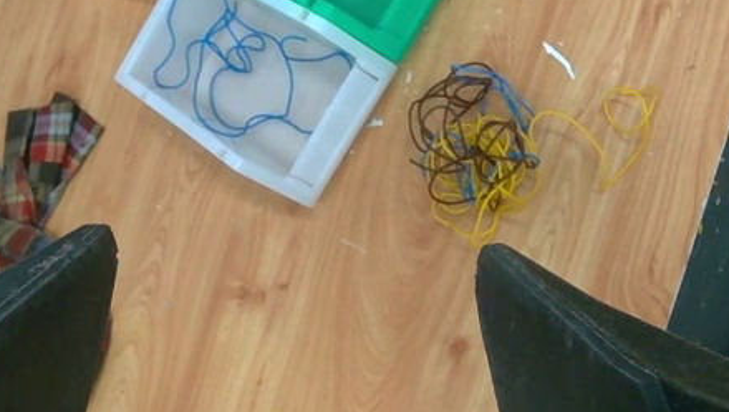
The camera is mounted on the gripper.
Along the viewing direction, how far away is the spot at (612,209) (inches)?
~18.7 inches.
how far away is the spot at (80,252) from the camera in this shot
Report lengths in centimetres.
~12.6 centimetres.
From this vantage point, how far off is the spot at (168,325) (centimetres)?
~59.1 centimetres.
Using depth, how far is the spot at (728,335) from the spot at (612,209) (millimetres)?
~97 millimetres.
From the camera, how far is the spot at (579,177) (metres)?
~0.484 metres.
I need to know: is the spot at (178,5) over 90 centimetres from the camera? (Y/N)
N.
